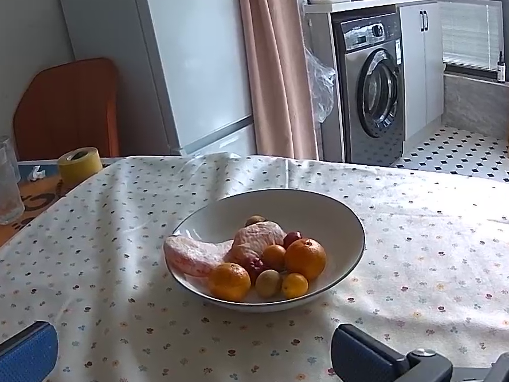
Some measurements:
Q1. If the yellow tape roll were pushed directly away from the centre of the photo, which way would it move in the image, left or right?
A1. left

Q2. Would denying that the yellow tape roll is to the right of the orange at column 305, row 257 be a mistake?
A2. no

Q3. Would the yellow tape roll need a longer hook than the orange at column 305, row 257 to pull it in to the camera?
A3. yes

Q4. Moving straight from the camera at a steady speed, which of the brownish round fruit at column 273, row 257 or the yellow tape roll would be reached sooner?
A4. the brownish round fruit

